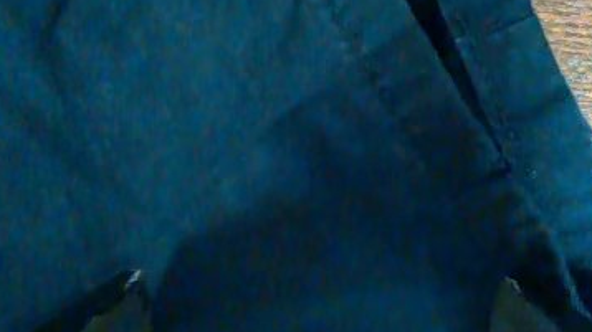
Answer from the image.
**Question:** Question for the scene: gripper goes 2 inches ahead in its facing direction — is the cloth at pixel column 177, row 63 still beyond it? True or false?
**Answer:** False.

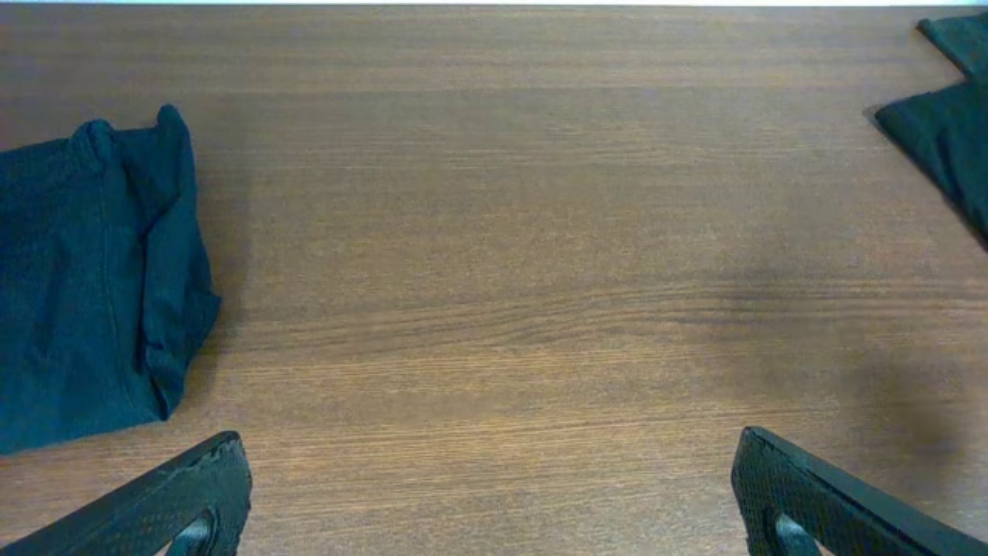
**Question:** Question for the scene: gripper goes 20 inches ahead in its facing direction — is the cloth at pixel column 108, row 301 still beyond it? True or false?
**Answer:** False.

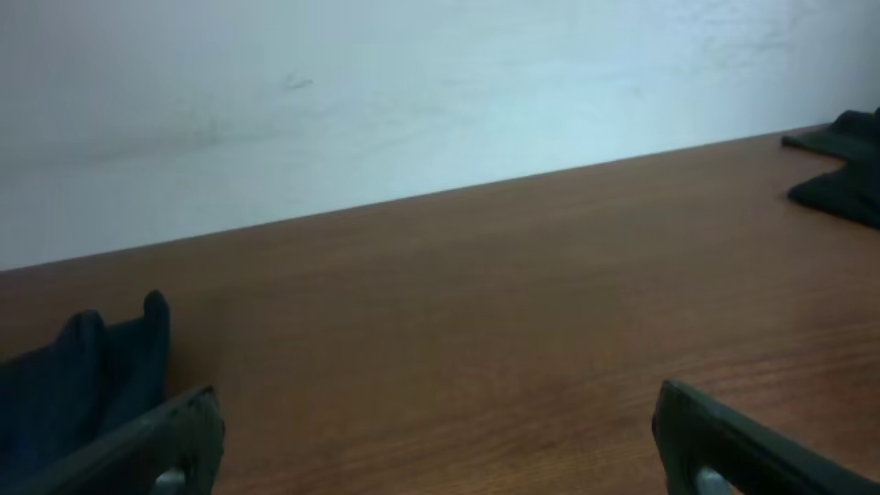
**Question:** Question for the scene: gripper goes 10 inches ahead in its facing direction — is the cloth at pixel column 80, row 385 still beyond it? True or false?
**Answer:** False.

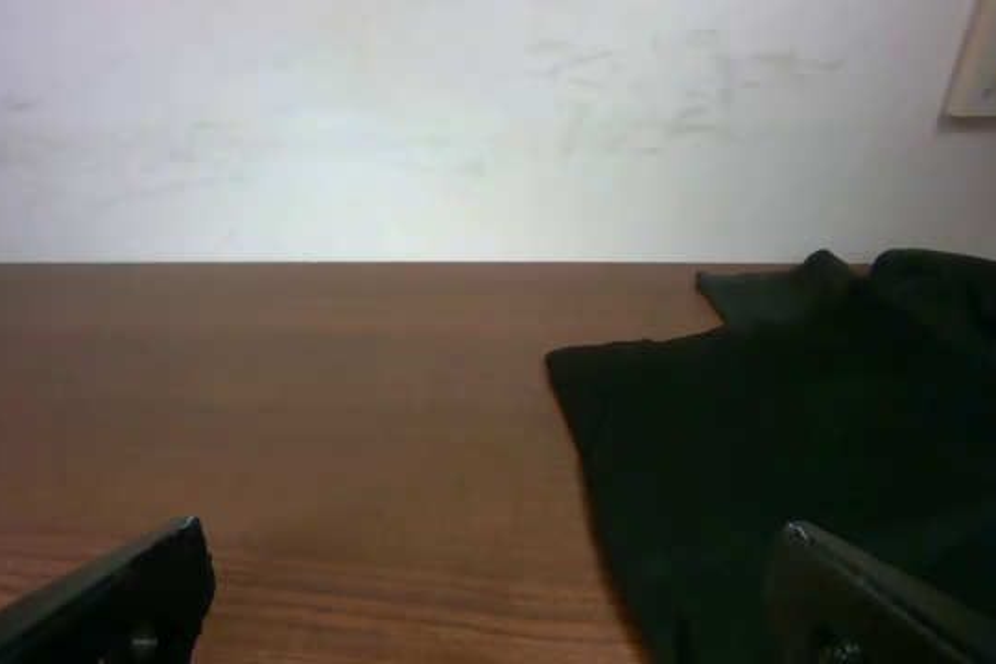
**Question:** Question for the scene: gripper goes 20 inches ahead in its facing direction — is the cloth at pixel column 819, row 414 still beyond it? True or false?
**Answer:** False.

